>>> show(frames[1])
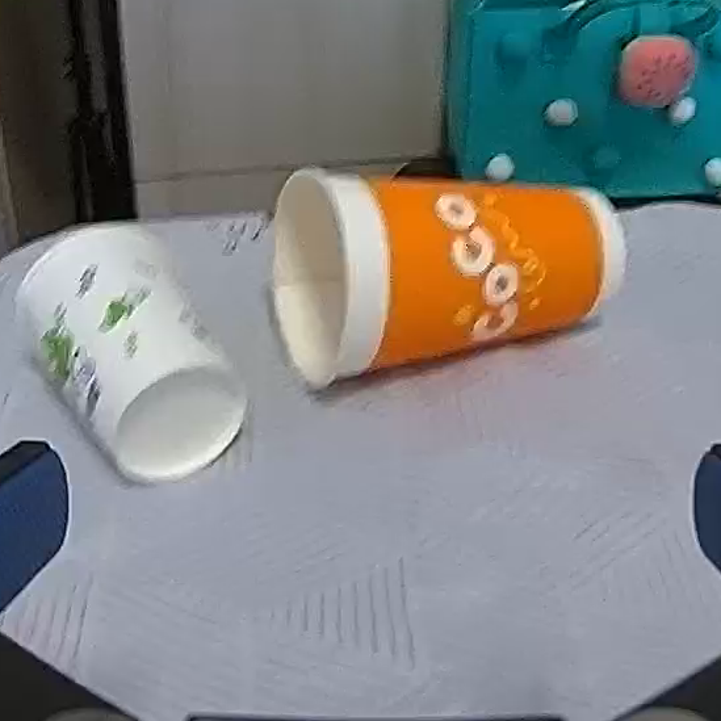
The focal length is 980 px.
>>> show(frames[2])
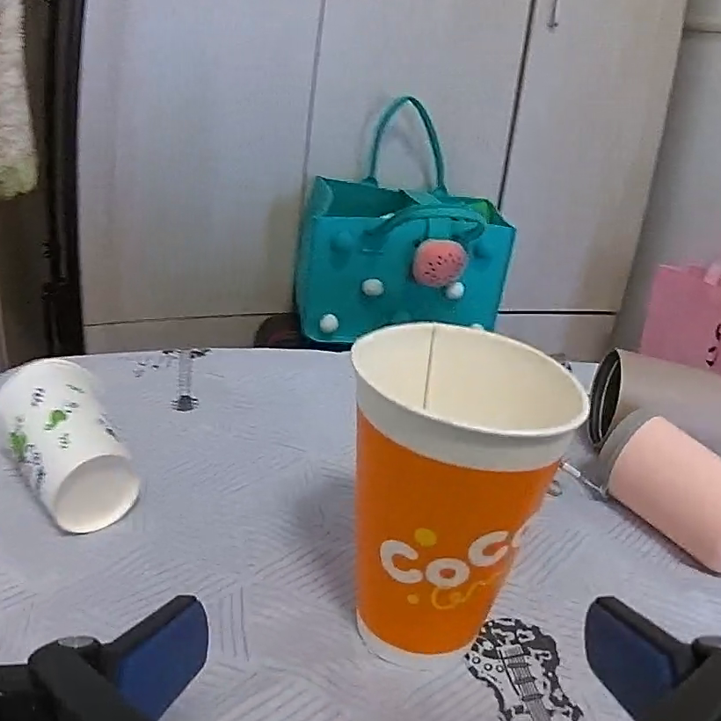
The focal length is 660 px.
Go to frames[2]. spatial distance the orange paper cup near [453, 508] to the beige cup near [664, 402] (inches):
11
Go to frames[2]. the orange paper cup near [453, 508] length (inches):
5
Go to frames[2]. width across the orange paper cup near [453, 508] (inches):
3
